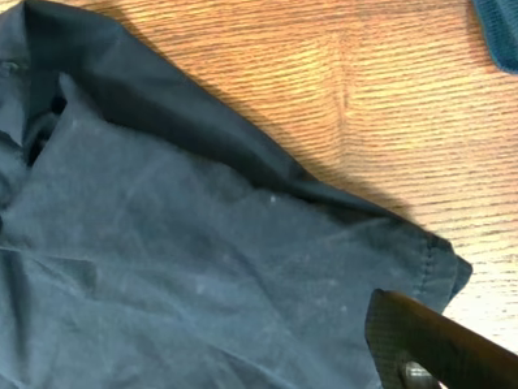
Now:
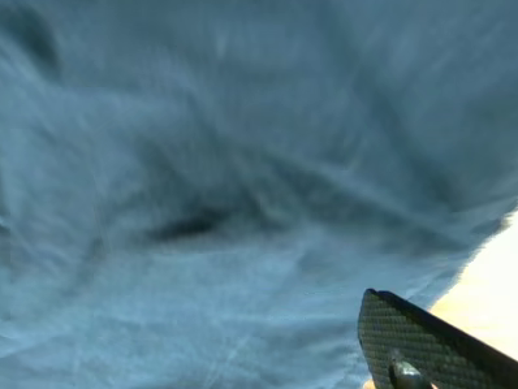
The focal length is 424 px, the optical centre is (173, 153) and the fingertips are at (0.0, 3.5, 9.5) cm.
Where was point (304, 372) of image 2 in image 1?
out of view
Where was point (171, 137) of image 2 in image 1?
[162, 337]
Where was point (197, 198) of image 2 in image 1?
[176, 382]
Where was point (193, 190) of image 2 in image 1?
[174, 376]
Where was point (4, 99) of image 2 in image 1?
[49, 301]
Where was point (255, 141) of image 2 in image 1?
[218, 345]
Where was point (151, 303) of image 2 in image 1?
out of view
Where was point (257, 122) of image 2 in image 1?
[220, 334]
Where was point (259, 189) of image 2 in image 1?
[220, 378]
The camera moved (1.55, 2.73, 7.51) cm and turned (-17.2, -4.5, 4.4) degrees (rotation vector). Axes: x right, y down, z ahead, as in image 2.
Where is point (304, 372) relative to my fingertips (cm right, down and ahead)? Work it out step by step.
Match in image 1: out of view, so can't triangulate
Estimated depth ≈ 17.5 cm
Right of the camera = (x - centre x) · depth / focal length = (304 - 173) · 17.5 / 424 = 5.4 cm
Down from the camera = (y - centre y) · depth / focal length = (372 - 153) · 17.5 / 424 = 9.0 cm
From the fingertips = (right, down, depth) - fingertips = (5.4, 9.0, 17.5) - (0.0, 3.5, 9.5) = (5.4, 5.5, 8.0) cm
Would closing now pinch that exact spot? no
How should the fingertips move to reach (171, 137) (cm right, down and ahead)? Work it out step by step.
Match in image 1: (162, 337)
Lens distortion: small
With the camera's turn undone = (162, 337) rotated by (17.2, 4.5, -4.4) degrees = (204, 199)
Shift in y = 199 - 137 = 62 px
Pixels from centre = 199 - 153 = 46 px
Depth = (focal length · move down - pixels from centre · move ahead) / shift = (424 · 2.73 - 46 · 7.51) / 62 = (1157.52 - 345.46) / 62 = 812.06 / 62 = 13.1 cm
Right of the camera = (x - centre x) · depth / focal length = (171 - 173) · 13.1 / 424 = -0.1 cm
Down from the camera = (y - centre y) · depth / focal length = (137 - 153) · 13.1 / 424 = -0.5 cm
From the fingertips = (right, down, depth) - fingertips = (-0.1, -0.5, 13.1) - (0.0, 3.5, 9.5) = (-0.1, -4.0, 3.6) cm
Would closing now pinch that exact spot? no
